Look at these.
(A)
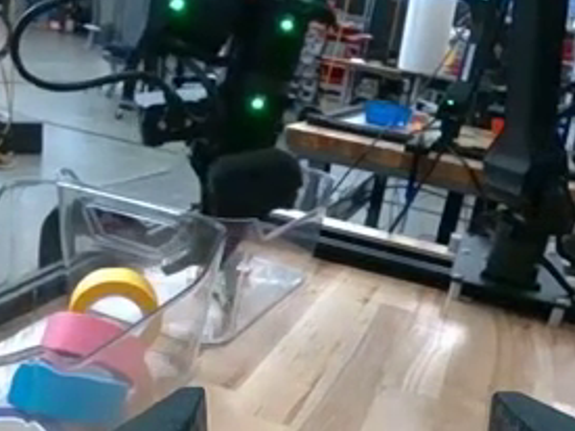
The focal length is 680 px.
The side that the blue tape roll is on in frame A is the left.
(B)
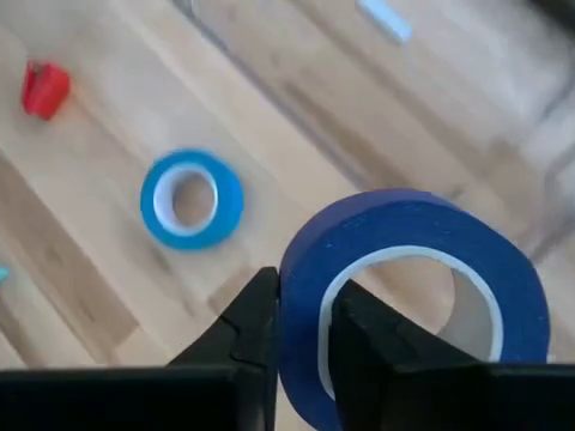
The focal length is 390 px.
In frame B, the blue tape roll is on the left.
